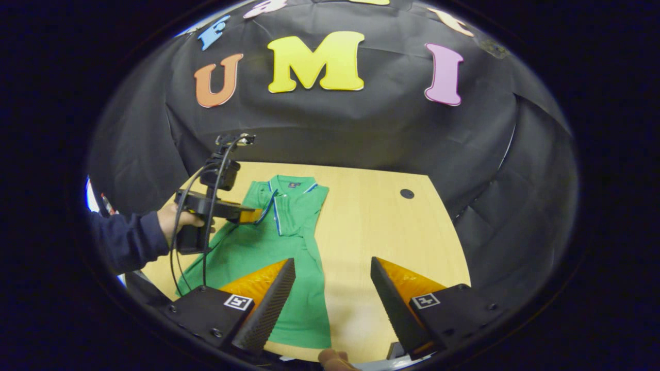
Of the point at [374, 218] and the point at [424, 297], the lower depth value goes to the point at [424, 297].
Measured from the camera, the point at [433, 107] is 45.3 cm away.
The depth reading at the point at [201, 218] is 22.0 cm.
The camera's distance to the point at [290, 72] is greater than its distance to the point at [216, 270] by 16.4 cm.
